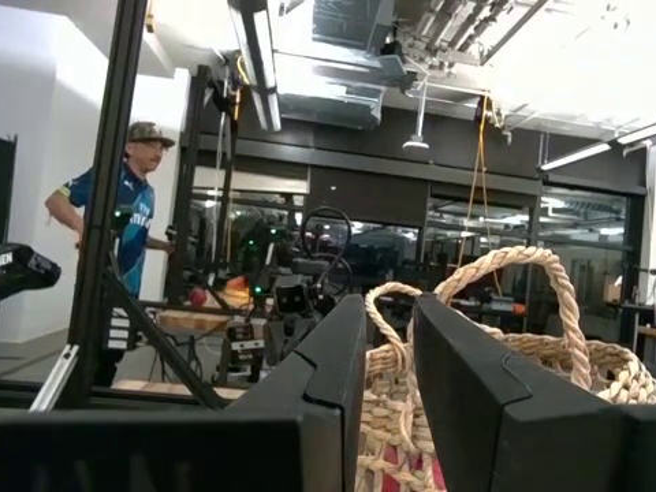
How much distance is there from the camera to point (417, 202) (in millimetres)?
4276

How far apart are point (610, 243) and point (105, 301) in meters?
4.832

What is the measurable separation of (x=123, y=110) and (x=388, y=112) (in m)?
3.837

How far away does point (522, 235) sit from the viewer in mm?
4337

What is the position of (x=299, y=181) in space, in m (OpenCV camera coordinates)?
(-0.257, -0.613, 4.214)

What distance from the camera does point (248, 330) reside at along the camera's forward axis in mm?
625

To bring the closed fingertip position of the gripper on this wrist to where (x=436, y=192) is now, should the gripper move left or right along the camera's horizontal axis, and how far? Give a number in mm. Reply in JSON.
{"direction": "right", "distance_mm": 1056}

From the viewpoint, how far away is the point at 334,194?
422.3cm

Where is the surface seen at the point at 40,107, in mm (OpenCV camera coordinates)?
(-2040, -987, 3257)

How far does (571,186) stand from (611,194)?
0.440m

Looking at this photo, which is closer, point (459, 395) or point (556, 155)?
point (459, 395)

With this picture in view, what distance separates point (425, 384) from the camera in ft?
0.298

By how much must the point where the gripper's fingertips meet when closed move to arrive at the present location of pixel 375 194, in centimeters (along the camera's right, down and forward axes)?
(44.1, -51.1, 414.1)

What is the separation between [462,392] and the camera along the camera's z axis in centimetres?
7.0

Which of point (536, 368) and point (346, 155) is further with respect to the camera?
point (346, 155)

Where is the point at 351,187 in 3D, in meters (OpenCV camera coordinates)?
(0.235, -0.555, 4.239)

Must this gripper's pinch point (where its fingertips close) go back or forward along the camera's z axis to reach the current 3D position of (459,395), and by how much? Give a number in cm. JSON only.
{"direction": "back", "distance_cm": 3.7}

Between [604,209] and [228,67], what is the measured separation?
12.711 ft

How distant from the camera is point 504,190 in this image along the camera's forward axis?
4338 millimetres

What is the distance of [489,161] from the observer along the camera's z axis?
434.7cm

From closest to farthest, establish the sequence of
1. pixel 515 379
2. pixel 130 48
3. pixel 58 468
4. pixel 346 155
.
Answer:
pixel 58 468 → pixel 515 379 → pixel 130 48 → pixel 346 155

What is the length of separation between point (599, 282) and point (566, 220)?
0.703 meters

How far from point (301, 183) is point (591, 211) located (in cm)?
294.9

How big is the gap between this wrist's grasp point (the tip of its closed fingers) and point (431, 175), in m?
4.371

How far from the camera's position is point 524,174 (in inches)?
171.27

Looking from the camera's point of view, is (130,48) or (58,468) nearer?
(58,468)

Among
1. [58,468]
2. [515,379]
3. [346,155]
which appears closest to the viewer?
[58,468]
